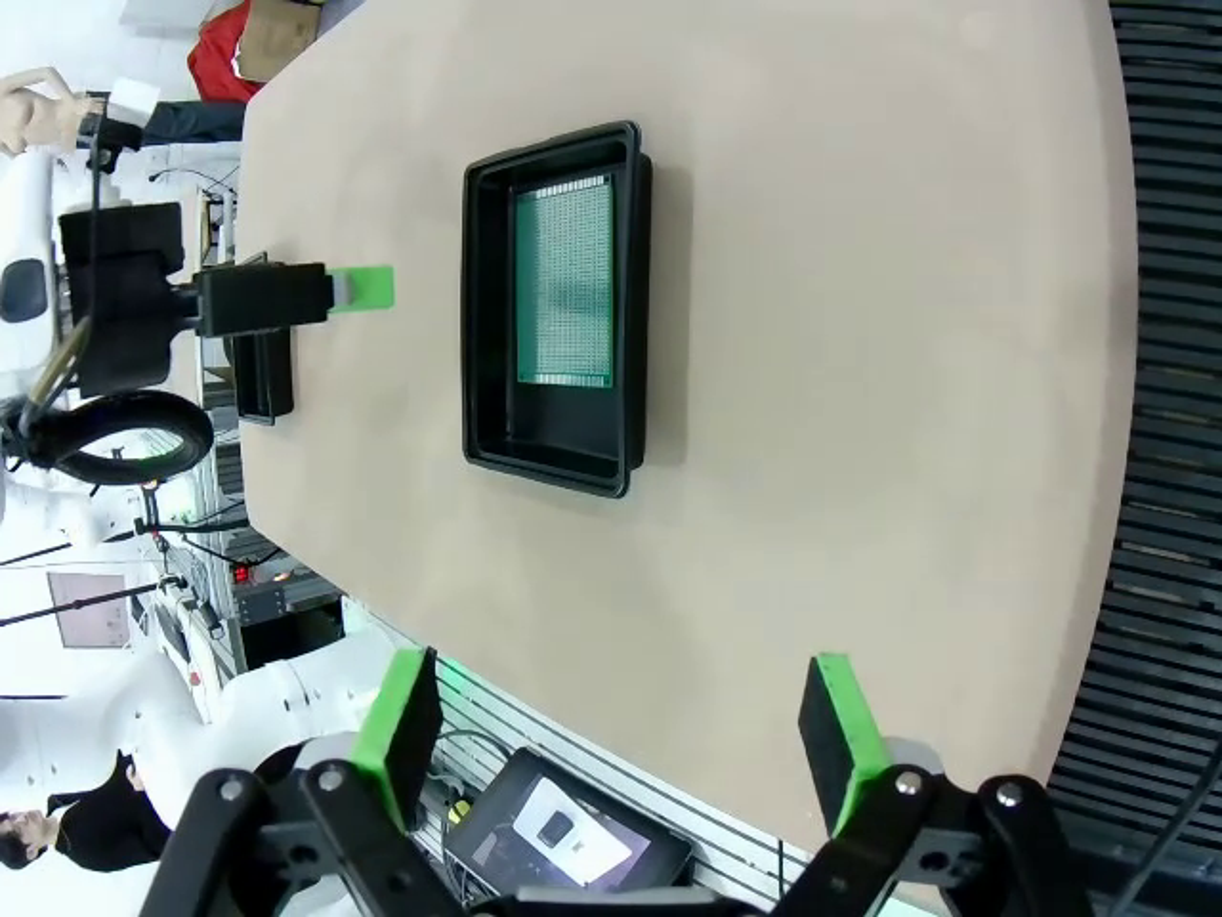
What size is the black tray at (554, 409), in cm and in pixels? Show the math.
True size ≈ 19.2 cm
Edge pixels: (550, 482), (559, 138)
Apparent size = √((559 - 550)² + (482 - 138)²) = 344 px
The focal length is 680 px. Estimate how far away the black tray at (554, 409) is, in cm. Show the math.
Distance from the camera = focal length × true size / apparent size = 680 × 19.2 / 344 = 38.0 cm
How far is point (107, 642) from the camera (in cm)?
235.0
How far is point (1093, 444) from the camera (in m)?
0.22
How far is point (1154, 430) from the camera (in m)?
0.18
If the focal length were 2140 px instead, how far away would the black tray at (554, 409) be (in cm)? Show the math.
Distance from the camera = focal length × true size / apparent size = 2140 × 19.2 / 344 = 119.4 cm
